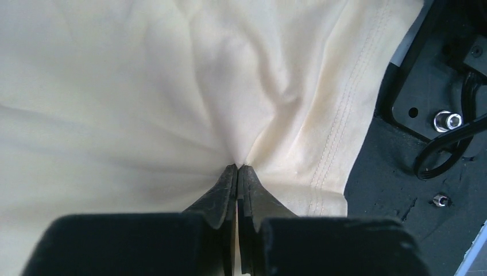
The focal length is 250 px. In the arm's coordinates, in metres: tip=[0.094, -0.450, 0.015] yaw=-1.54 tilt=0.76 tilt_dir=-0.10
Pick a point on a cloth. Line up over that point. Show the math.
Cloth: pixel (159, 90)
Where the gripper would land: (241, 171)
Offset right in the picture ≈ -0.046 m
Offset up in the picture ≈ 0.047 m
Picture right, in the arm's axes = (cos(yaw), sin(yaw)) = (cos(-1.54), sin(-1.54)) = (0.031, -1.000)
Picture up, in the arm's axes = (-sin(yaw), cos(yaw)) = (1.000, 0.031)
Move = offset right · picture right + offset up · picture up = -0.046 · (0.031, -1.000) + 0.047 · (1.000, 0.031) = (0.046, 0.047) m
New position = tip + move = (0.094, -0.450) + (0.046, 0.047) = (0.140, -0.403) m
Distance to move = √(0.046² + 0.047²) = 0.066 m
Lined up before the move (within 0.02 m)? 0.066 ≥ 0.02, so no
